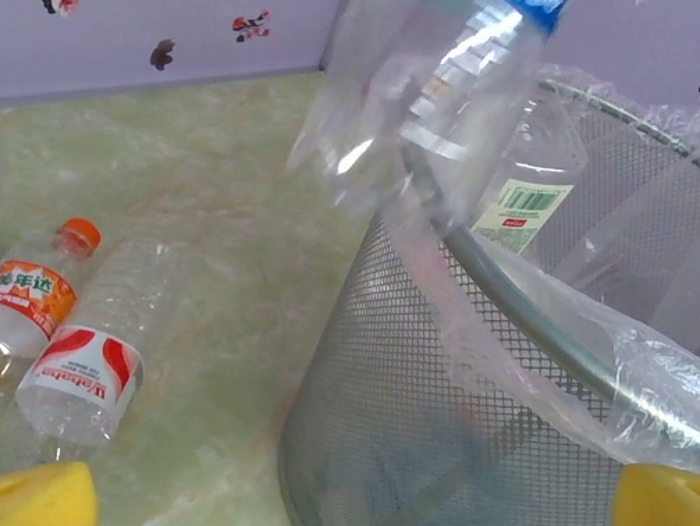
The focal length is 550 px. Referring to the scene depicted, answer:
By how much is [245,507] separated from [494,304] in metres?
0.273

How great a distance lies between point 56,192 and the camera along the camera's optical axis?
0.506 m

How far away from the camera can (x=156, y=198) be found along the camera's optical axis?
549 mm

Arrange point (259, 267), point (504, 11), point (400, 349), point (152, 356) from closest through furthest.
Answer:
1. point (504, 11)
2. point (400, 349)
3. point (152, 356)
4. point (259, 267)

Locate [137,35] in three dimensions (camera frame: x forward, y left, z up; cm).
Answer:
(65.7, 25.4, 27.1)

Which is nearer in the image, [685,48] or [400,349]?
[400,349]

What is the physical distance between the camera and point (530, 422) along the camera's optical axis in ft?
0.660

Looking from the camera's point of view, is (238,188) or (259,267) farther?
(238,188)

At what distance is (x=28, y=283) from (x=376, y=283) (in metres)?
0.253

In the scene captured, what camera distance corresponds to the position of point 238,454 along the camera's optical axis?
0.395 metres

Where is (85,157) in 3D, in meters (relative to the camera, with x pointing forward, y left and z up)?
(0.553, 0.267, 0.106)

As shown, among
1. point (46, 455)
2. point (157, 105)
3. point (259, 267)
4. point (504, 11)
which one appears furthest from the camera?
point (157, 105)

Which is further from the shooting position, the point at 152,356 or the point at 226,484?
the point at 152,356

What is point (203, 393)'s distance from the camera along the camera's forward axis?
1.375 feet

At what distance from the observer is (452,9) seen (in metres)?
0.142

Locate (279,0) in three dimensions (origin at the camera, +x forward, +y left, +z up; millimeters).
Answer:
(773, 99, 365)

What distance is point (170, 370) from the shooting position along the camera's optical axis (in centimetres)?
42.3

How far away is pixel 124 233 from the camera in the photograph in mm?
503

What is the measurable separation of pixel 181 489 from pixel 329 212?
357mm

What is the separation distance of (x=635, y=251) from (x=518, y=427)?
0.737 ft

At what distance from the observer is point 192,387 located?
0.419 meters

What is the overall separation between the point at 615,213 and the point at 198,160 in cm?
43.3

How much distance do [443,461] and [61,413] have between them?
225mm
